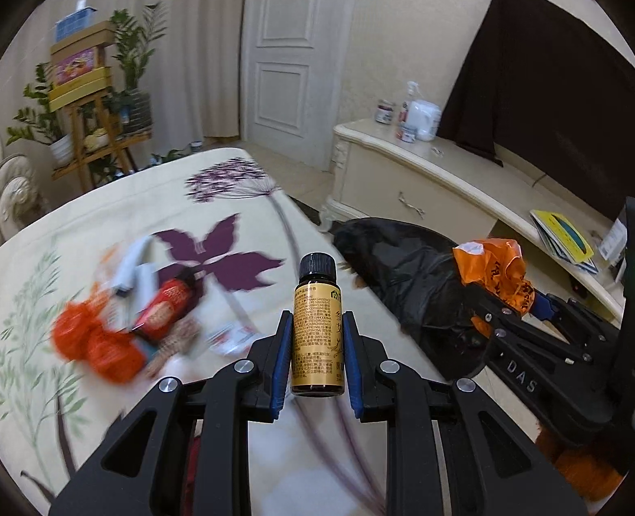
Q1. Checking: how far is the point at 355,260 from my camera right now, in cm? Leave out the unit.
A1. 38.7

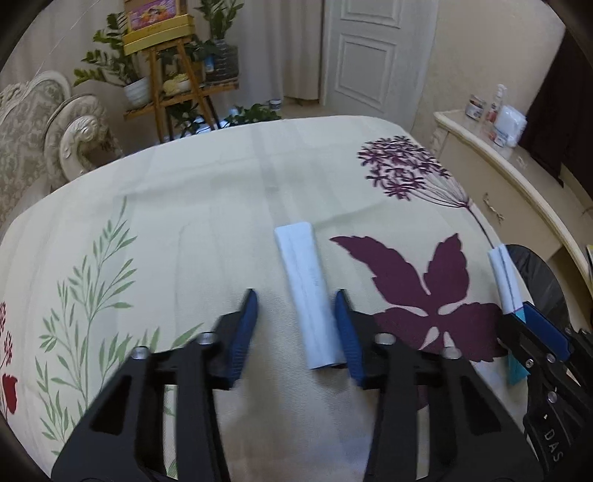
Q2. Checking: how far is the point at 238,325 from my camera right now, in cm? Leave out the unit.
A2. 8.7

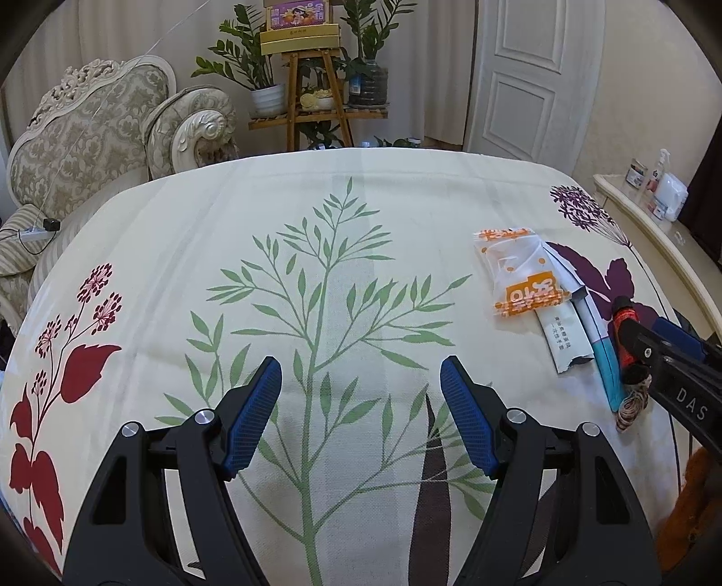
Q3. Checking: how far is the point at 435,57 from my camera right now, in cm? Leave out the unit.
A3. 130.1

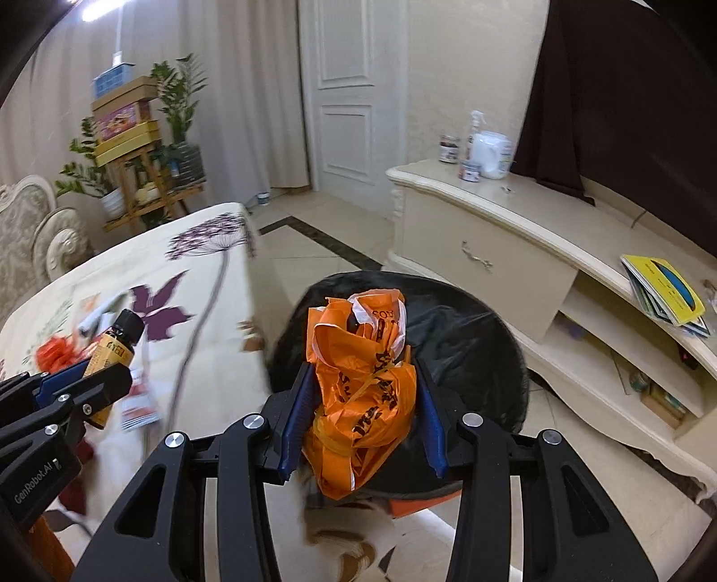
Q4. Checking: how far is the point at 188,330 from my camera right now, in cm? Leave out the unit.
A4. 19.6

